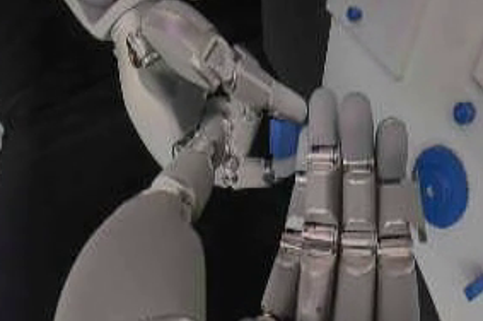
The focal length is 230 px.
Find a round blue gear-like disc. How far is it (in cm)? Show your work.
Location: (439, 186)
Opposite edges: (436, 145), (451, 225)
Apparent span = sqrt((451 - 436)^2 + (225 - 145)^2) = 81 px
Physical span ≈ 6.0 cm
Distance from the camera = focal length * physical span / apparent span = 230 * 6.0 / 81 = 17.0 cm
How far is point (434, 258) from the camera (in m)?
0.200
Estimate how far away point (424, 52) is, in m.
0.164
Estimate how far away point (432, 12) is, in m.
0.140
